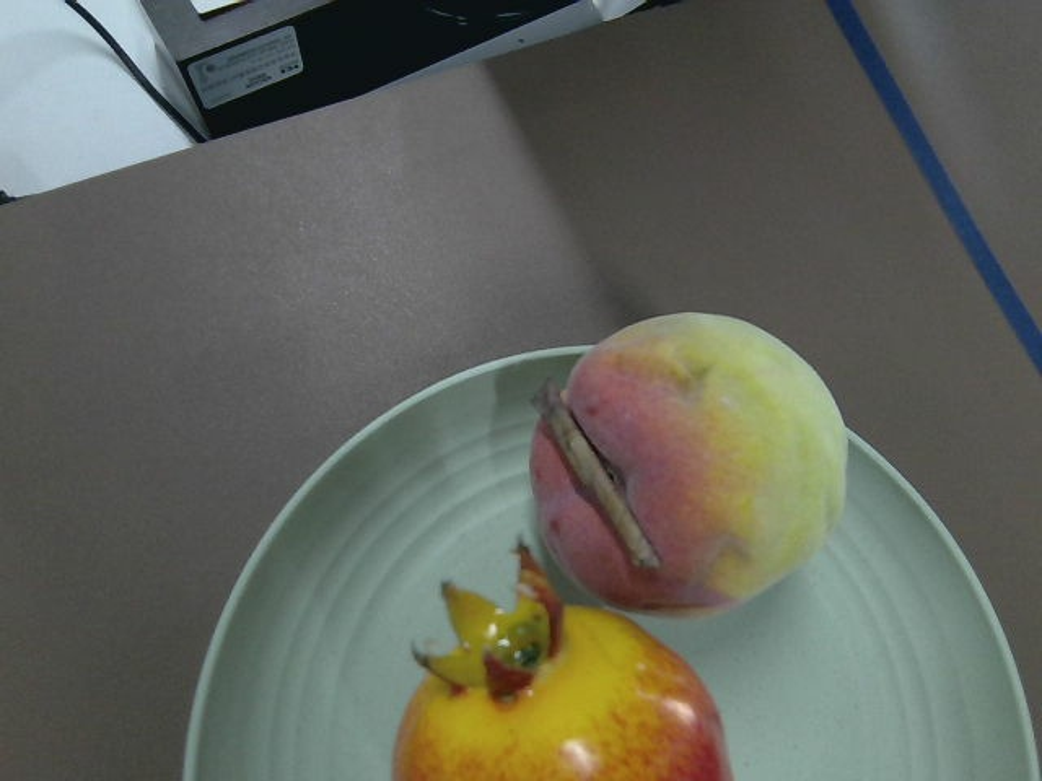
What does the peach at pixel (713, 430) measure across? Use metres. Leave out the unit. 0.078
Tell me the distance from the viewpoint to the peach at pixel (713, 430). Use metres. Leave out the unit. 0.171
